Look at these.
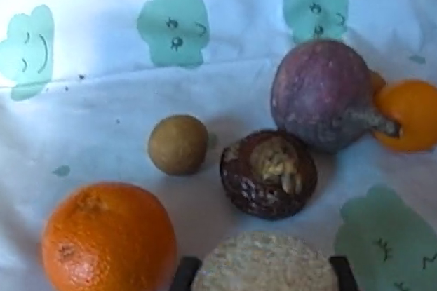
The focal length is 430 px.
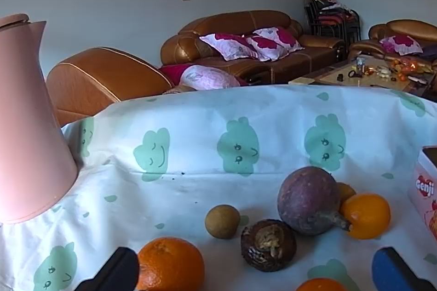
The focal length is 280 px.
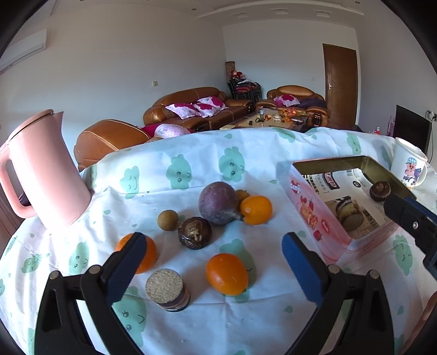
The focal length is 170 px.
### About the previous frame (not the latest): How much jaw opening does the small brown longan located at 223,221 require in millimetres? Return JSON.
{"answer_mm": 26}

